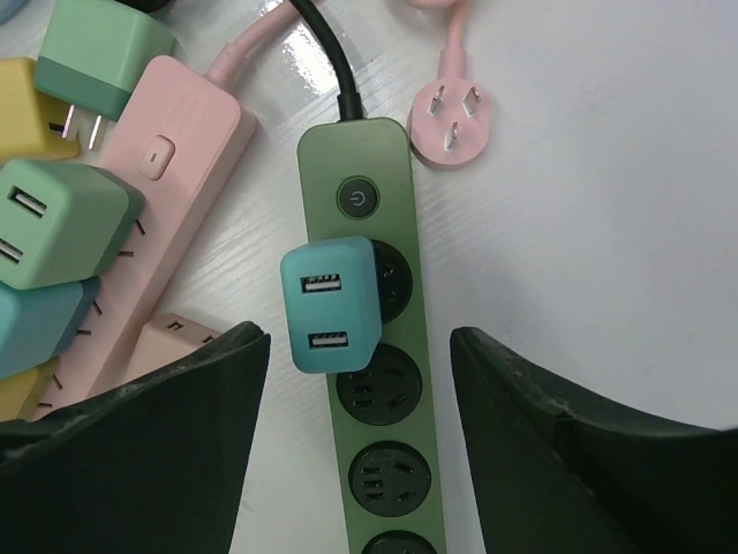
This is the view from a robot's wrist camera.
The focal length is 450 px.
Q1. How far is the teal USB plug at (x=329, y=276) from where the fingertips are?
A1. Around 21 mm, I'd say.

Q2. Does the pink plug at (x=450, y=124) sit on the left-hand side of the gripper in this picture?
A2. No

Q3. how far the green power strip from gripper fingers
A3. 71 mm.

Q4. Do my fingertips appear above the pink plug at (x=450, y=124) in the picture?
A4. No.

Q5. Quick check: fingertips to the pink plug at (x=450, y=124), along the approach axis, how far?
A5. The pink plug at (x=450, y=124): 86 mm.

